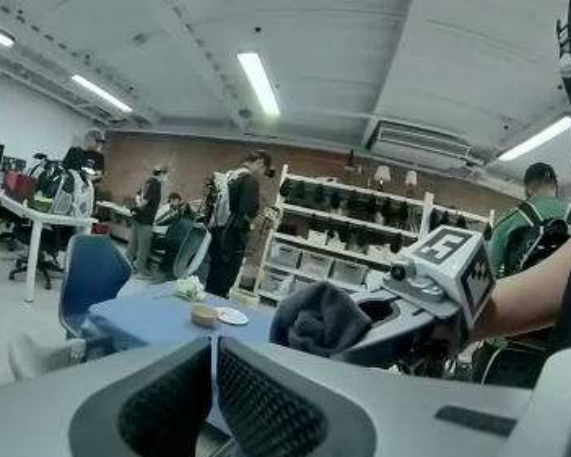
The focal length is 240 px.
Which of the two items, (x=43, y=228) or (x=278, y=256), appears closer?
(x=43, y=228)

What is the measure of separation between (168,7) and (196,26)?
405 millimetres

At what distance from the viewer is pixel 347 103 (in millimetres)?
3296

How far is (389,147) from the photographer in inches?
145.09

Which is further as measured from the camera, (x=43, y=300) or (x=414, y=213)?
(x=414, y=213)

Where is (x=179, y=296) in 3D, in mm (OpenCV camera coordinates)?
(-489, 335, 1072)

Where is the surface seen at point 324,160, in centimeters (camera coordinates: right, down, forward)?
(69.9, -117.0, 426.9)

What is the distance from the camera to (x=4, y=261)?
60.20 inches

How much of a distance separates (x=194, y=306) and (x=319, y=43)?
2640mm

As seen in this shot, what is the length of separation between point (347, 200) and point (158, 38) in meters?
3.26

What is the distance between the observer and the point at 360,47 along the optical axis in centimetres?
217.8

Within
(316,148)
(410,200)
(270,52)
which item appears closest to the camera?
(270,52)

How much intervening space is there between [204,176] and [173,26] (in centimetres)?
279.3

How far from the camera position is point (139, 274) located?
9.774ft

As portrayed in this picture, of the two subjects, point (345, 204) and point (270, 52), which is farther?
point (345, 204)

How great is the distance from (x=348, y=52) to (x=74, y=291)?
305.8cm

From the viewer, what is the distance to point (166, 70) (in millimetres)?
2862

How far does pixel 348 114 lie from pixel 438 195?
2.12 meters

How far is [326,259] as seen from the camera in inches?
138.07

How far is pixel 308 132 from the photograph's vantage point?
4.34 m

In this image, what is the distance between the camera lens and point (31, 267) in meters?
1.24

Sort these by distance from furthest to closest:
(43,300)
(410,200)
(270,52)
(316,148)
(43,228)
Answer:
(316,148) > (410,200) > (270,52) > (43,228) > (43,300)

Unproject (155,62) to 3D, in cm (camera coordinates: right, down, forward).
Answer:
(-166.8, -233.5, 264.0)
